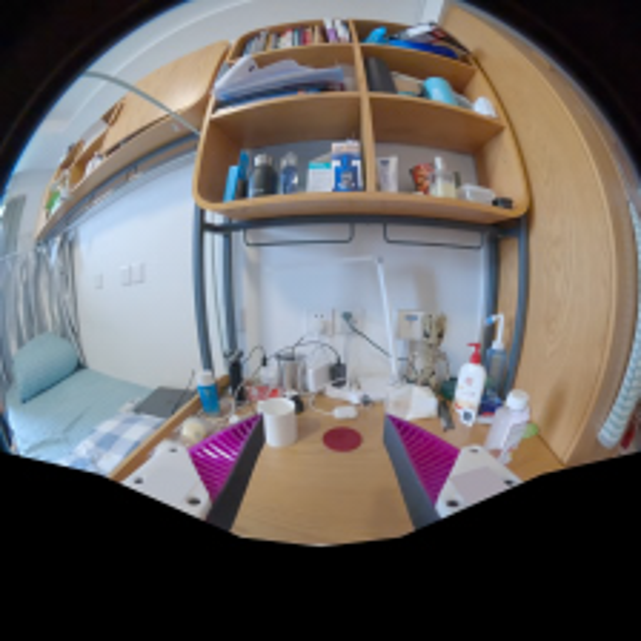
what depth is the white cup seen at (279, 422) at
[centimetres] 45.8 cm
Quick one: the socket seen at (336, 319) or the wooden desk seen at (316, 493), which is farther out from the camera? The socket
How much depth separates the surface at (376, 465) from the surface at (230, 333), in centimetres? 35.2 cm
What distance separates the surface at (290, 135) from the camera, in centimetres? 60.5 cm
